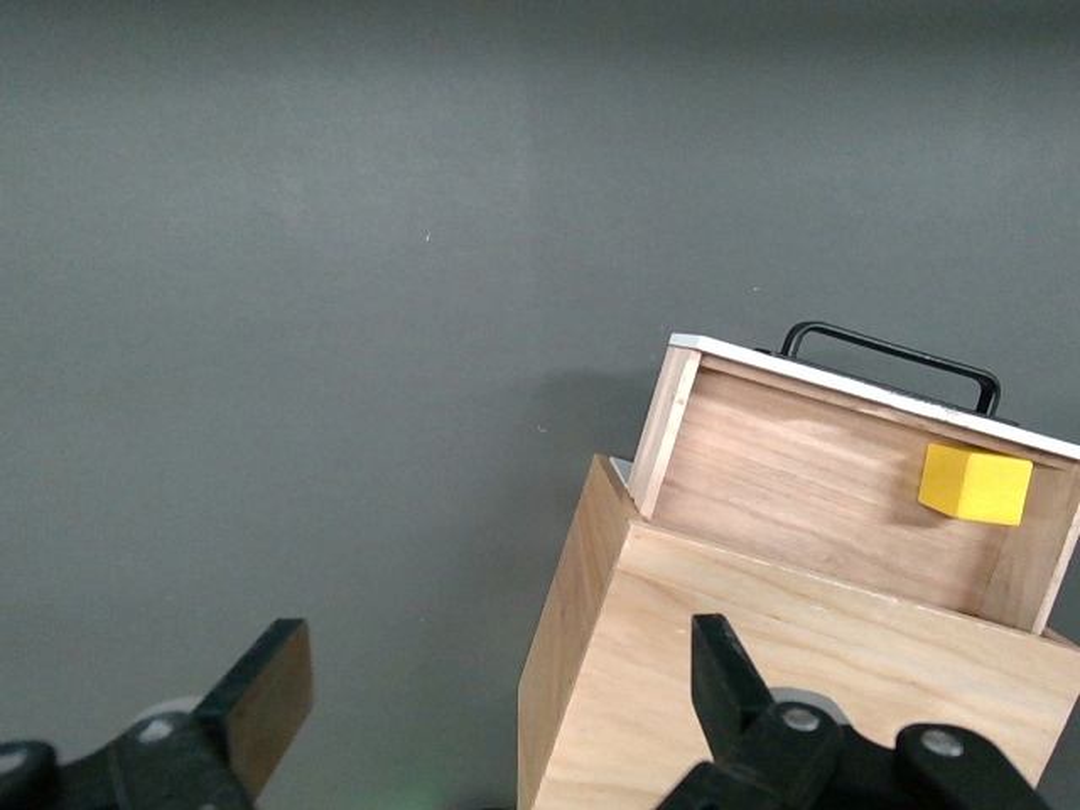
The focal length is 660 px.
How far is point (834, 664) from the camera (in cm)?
44.0
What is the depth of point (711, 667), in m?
0.133
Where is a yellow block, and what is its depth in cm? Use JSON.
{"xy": [972, 485], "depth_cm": 46.5}
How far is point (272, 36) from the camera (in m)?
0.558
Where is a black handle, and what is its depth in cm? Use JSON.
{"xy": [988, 383], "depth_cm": 47.8}
